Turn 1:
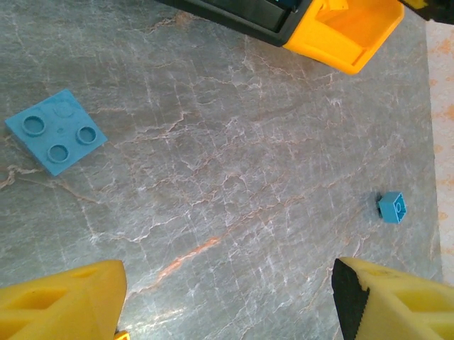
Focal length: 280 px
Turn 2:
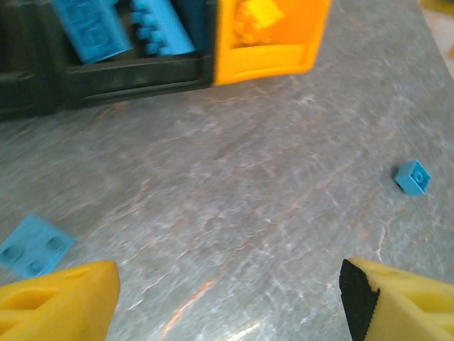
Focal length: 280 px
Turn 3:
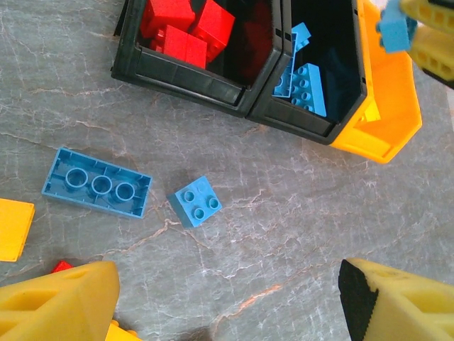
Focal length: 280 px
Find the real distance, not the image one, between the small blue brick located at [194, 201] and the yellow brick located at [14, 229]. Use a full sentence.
The yellow brick located at [14, 229] lies at a distance from the small blue brick located at [194, 201] of about 4.6 inches.
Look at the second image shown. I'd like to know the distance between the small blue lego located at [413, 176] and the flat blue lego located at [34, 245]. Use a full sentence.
A straight line from the small blue lego located at [413, 176] to the flat blue lego located at [34, 245] would be 15.3 inches long.
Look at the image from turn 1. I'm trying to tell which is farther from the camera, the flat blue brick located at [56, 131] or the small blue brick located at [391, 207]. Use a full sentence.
Of the flat blue brick located at [56, 131] and the small blue brick located at [391, 207], the more distant from the viewpoint is the small blue brick.
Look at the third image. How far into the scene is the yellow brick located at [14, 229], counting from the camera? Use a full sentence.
From the lens, the yellow brick located at [14, 229] is about 5.9 inches away.
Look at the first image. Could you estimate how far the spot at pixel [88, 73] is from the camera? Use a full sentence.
The estimated depth of the spot at pixel [88, 73] from the camera is 6.4 inches.
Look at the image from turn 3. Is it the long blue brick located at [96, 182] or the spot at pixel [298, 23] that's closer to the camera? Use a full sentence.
Checking the long blue brick located at [96, 182] against the spot at pixel [298, 23], the one with less depth is the long blue brick located at [96, 182].
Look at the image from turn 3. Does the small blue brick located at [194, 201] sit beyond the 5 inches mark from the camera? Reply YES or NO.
YES
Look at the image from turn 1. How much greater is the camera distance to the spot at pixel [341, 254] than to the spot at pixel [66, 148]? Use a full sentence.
The additional distance from the camera to the spot at pixel [341, 254], beyond the spot at pixel [66, 148], is 7.2 inches.
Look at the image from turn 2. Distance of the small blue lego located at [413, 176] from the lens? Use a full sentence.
The small blue lego located at [413, 176] lies at roughly 13.3 inches from the camera.
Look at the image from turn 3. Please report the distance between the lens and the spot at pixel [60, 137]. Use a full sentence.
Along the camera's viewing axis, the spot at pixel [60, 137] is 7.9 inches out.
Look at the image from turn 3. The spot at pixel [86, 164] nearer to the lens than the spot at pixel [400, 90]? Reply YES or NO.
YES
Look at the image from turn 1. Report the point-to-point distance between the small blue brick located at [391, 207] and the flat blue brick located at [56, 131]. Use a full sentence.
distance from the small blue brick located at [391, 207] to the flat blue brick located at [56, 131] is roughly 15.0 inches
